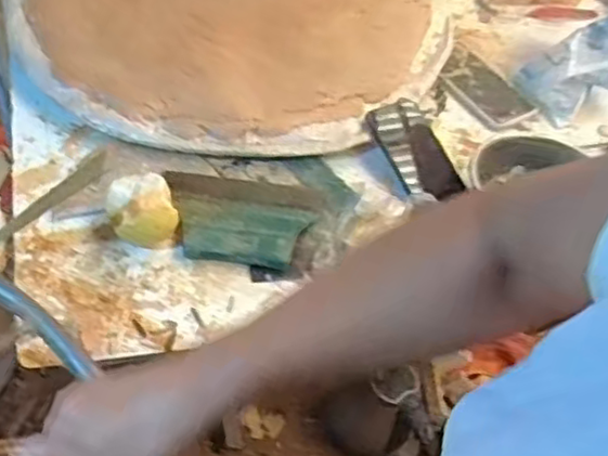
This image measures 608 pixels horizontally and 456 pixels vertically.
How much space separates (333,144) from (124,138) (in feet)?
0.89

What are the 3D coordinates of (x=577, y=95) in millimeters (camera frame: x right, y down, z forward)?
(355, -182, 1021)

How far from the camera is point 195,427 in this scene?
1.323 ft

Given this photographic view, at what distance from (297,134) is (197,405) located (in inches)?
21.91

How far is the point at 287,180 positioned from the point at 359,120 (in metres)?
0.13

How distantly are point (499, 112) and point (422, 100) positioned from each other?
11.0 cm

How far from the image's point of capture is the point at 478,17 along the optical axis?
1.15m

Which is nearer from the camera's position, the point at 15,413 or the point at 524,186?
the point at 524,186

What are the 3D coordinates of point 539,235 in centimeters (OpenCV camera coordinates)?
(12.2, 0.2, 41.2)

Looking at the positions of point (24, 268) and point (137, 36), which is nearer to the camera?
point (24, 268)

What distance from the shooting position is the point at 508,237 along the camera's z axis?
415mm

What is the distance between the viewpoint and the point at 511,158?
0.94m

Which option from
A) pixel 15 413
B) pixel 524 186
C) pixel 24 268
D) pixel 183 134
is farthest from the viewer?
pixel 15 413

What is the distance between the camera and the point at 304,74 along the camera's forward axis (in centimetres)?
95.6

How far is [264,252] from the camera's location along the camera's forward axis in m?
0.82

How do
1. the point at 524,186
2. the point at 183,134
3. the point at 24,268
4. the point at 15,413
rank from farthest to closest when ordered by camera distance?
the point at 15,413
the point at 183,134
the point at 24,268
the point at 524,186

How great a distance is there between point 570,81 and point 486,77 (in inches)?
4.16

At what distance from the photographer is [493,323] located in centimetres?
43.2

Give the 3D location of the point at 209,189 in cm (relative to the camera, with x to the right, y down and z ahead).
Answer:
(-12.2, -5.0, 87.1)

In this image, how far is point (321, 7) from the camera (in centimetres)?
104.9

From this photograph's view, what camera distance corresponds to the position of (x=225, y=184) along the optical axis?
882 millimetres

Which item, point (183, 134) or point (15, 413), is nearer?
point (183, 134)

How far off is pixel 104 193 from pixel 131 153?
6.6cm
